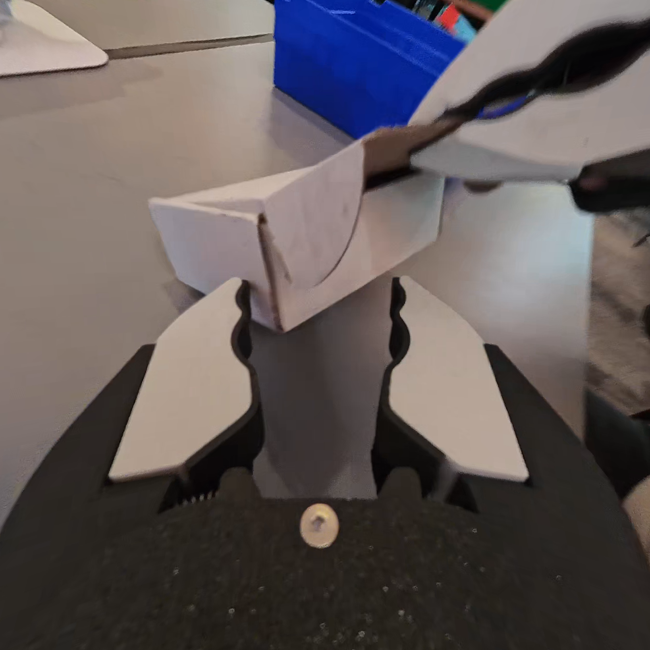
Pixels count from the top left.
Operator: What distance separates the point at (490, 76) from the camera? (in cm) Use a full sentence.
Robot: From the viewpoint of this photo, the point at (490, 76) is 9.8 centimetres away.
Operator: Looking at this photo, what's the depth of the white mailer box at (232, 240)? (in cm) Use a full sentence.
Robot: From the viewpoint of this photo, the white mailer box at (232, 240) is 13.0 centimetres away.
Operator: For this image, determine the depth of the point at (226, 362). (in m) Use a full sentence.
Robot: The distance from the camera to the point at (226, 362) is 0.084 metres.
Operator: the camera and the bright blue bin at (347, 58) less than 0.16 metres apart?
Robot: No.
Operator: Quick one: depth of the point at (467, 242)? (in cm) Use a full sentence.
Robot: The range from the camera to the point at (467, 242) is 33.0 centimetres.
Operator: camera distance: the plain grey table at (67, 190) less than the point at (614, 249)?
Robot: Yes.
